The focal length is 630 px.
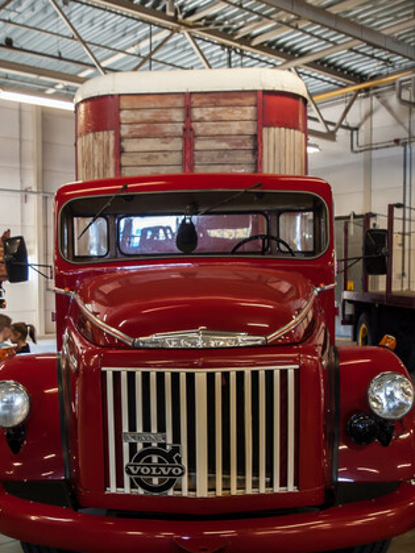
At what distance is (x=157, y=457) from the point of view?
2579mm

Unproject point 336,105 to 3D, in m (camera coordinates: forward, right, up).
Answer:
(17.02, 3.32, 4.38)

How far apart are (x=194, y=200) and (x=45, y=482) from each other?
1.88m

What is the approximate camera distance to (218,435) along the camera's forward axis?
8.40ft

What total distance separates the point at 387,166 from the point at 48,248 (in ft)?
29.0

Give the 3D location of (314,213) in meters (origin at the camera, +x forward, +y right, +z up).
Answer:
(3.92, 0.64, 0.37)

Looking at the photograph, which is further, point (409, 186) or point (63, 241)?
point (409, 186)

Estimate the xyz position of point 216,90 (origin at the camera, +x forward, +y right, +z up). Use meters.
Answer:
(5.35, 0.07, 1.52)

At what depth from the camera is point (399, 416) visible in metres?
2.84

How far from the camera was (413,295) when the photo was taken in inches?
374

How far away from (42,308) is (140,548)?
1504 centimetres

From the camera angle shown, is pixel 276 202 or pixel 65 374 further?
pixel 276 202

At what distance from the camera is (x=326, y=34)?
1260 centimetres

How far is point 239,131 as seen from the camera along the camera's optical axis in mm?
5362

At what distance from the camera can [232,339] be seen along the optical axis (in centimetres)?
264

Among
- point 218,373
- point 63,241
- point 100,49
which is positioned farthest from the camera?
point 100,49

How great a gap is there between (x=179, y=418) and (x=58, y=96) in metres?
10.2

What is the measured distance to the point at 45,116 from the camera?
56.3 ft

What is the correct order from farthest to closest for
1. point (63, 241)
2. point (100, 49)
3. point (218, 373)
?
point (100, 49) → point (63, 241) → point (218, 373)

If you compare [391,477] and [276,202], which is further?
[276,202]

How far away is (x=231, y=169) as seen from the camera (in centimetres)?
554

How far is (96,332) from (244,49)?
9.90m

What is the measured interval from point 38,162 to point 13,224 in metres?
1.78
